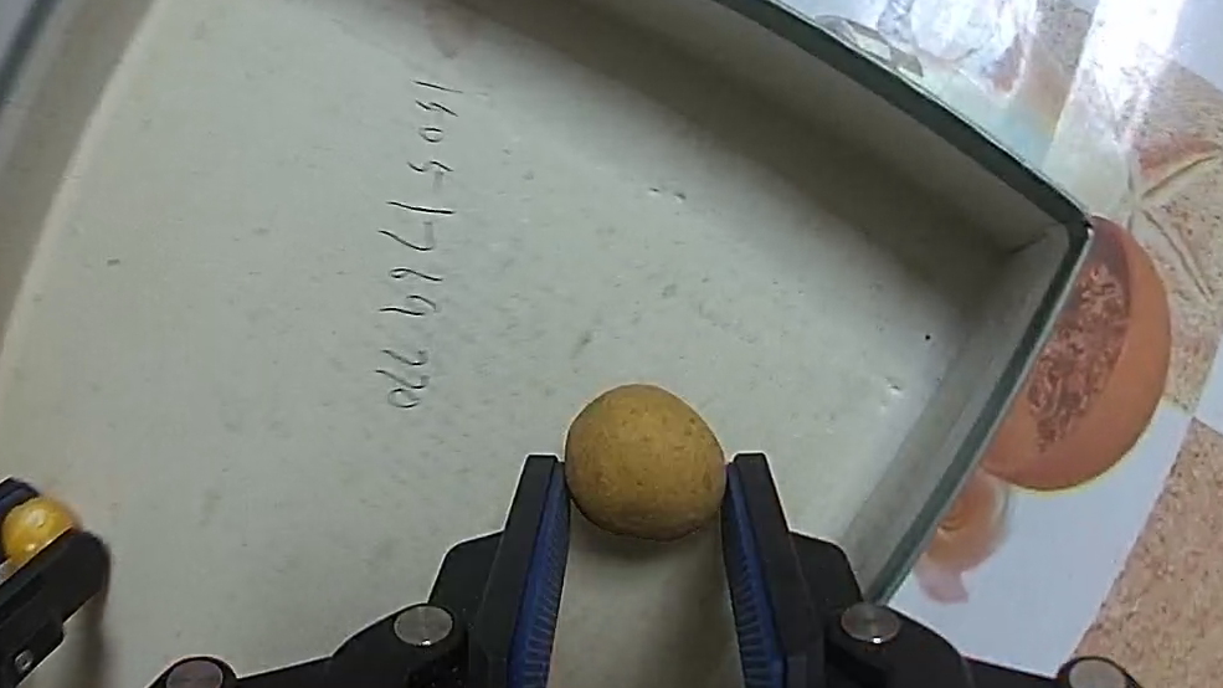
> In the frame, which way do you look from the tan round fruit at x=642, y=458 to find the white tray at x=186, y=229: down or up?
Up.
> Looking at the gripper camera image, is the tan round fruit at x=642, y=458 wider than 0.53 in?
Yes.
> Taking the white tray at x=186, y=229 as the reference point, is the tan round fruit at x=642, y=458 to the right or to the left in the picture?
Right.
